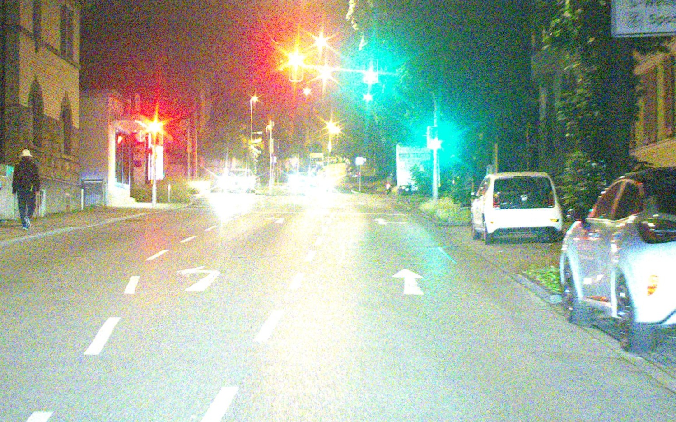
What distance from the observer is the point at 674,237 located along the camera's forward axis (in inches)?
494

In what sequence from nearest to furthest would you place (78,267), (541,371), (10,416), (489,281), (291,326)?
(10,416), (541,371), (291,326), (489,281), (78,267)

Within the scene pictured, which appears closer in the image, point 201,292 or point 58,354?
point 58,354

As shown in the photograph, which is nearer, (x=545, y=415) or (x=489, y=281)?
(x=545, y=415)

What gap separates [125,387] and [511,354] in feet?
12.4

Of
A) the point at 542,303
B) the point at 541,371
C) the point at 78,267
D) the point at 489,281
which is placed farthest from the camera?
the point at 78,267

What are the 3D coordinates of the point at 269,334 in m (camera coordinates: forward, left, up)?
(14.50, 0.64, -1.15)

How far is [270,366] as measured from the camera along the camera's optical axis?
12085mm

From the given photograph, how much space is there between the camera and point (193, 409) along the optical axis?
32.5 feet

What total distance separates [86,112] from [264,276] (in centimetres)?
2759

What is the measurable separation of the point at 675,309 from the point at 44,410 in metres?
5.20

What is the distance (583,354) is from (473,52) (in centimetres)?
3486

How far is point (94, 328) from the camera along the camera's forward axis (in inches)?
584

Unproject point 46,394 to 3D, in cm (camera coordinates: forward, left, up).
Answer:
(1053, 199, -125)

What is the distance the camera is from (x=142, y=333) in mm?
14481

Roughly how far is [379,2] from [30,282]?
29.1 metres

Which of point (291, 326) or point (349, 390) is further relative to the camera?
point (291, 326)

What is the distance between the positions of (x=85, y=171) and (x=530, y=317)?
3357cm

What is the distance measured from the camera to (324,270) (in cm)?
2397

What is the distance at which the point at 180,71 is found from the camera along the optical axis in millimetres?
65686

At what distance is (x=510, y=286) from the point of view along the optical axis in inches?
817

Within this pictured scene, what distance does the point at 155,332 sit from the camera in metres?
14.4

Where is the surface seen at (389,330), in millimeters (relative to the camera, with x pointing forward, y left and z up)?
(14992, -495, -1150)
